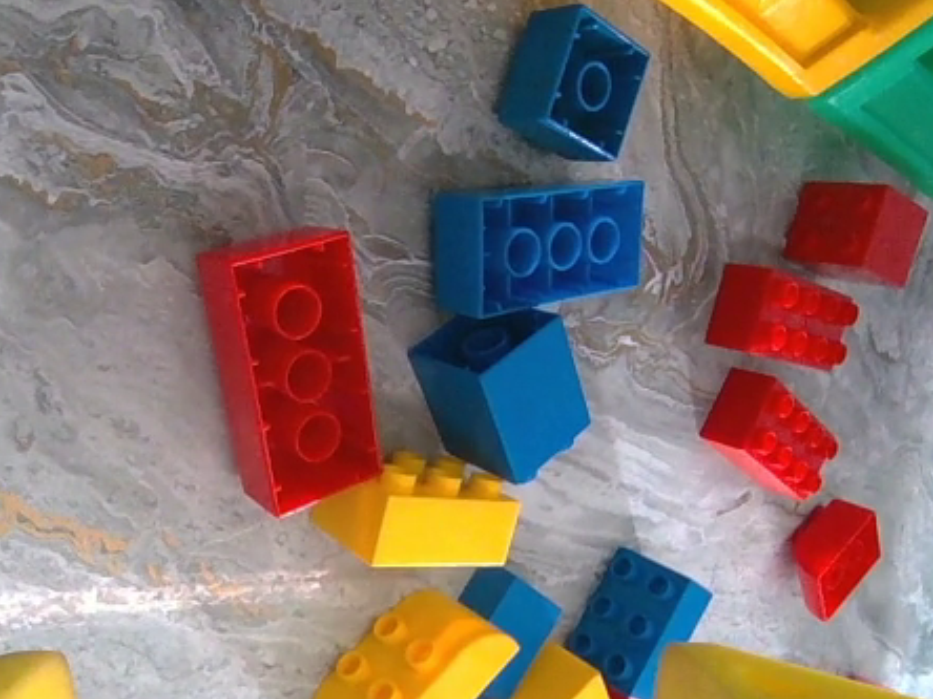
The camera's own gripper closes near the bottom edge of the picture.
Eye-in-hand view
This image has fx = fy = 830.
Can you confirm the red lego seen at column 280, row 297 lies to the right of the end effector?
=> No.
Measure the sideways offset of the blue brick seen at column 574, row 78 from the jaws. Answer in a sentence.
=> With respect to the gripper tips, the lateral displacement of the blue brick seen at column 574, row 78 is 5.8 centimeters right.
Along the gripper's own up/down axis, how far is the blue brick seen at column 574, row 78 from the gripper's pointing line? Answer in a sentence.
=> Aligning the fingers with the blue brick seen at column 574, row 78, as seen in the wrist camera, takes a vertical move of 5.0 centimeters up.
Compared with the jaws, is the yellow brick seen at column 425, row 513 on the left or the right? Answer in a sentence.
=> To line up with the yellow brick seen at column 425, row 513, the gripper must shift right.
